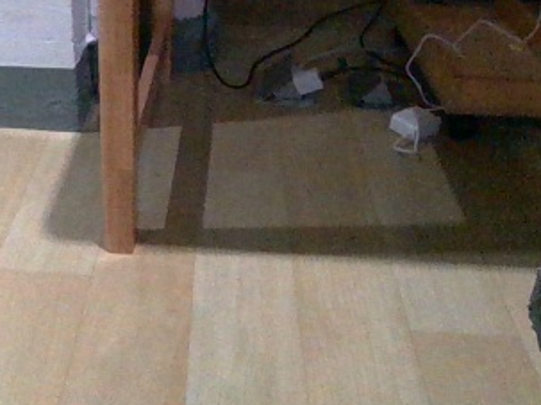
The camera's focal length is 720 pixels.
So which is further, the surface at x=424, y=347 or the surface at x=190, y=122?
[A] the surface at x=190, y=122
[B] the surface at x=424, y=347
Answer: [A] the surface at x=190, y=122
How far back from the lens is the surface at x=61, y=88?
[A] 112.6 cm
[B] 57.7 cm
Answer: [A] 112.6 cm
Could you check which is nearer to the camera, the surface at x=127, y=384 or the surface at x=336, y=181?
[A] the surface at x=336, y=181
[B] the surface at x=127, y=384
Answer: [B] the surface at x=127, y=384
How much distance separates the camera from the surface at x=386, y=382?
[A] 76.0 cm
[B] 20.0 cm
[C] 10.3 cm
[D] 39.0 cm
Answer: [A] 76.0 cm
